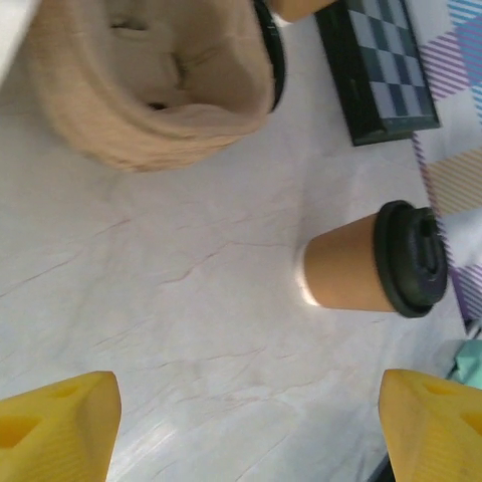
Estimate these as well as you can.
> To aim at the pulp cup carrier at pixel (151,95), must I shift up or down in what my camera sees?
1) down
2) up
2
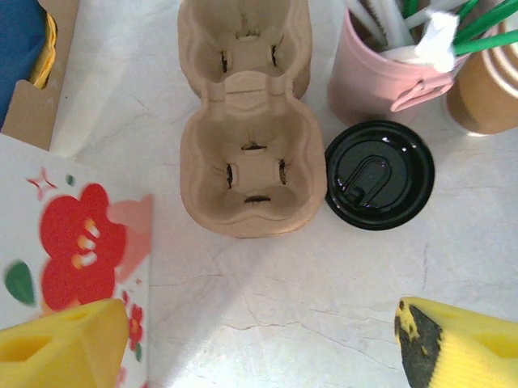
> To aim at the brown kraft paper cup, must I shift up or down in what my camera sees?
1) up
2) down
1
